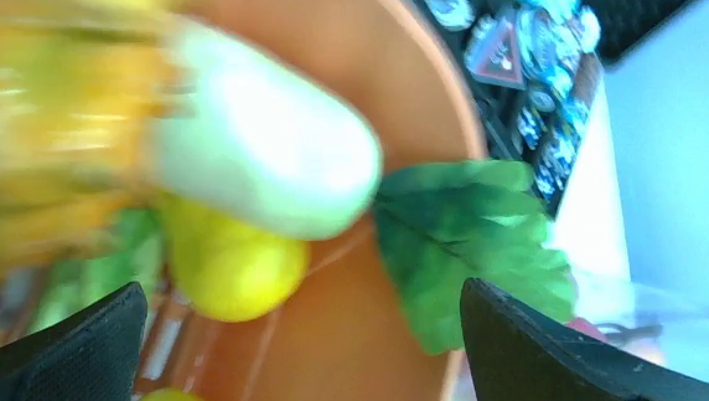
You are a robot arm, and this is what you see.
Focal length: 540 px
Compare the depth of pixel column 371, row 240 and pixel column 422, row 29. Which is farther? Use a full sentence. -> Of pixel column 371, row 240 and pixel column 422, row 29, the one farther from the camera is pixel column 371, row 240.
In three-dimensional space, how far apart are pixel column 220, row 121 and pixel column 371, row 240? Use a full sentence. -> The estimated distance from pixel column 371, row 240 to pixel column 220, row 121 is 0.094 m.
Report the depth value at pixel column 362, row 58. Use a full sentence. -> From where the picture was taken, pixel column 362, row 58 is about 0.211 m away.
